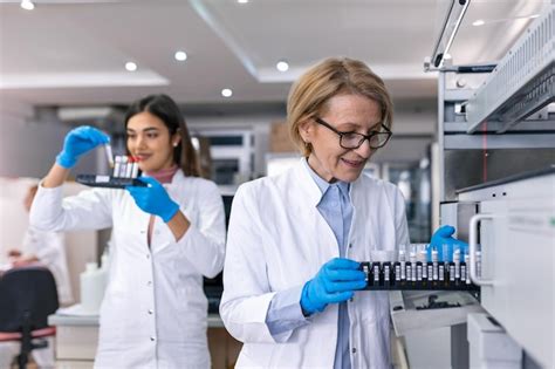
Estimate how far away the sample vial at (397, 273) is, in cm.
94.1
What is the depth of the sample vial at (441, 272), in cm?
92.8
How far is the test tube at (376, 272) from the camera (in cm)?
95.4
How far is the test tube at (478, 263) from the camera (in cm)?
86.0
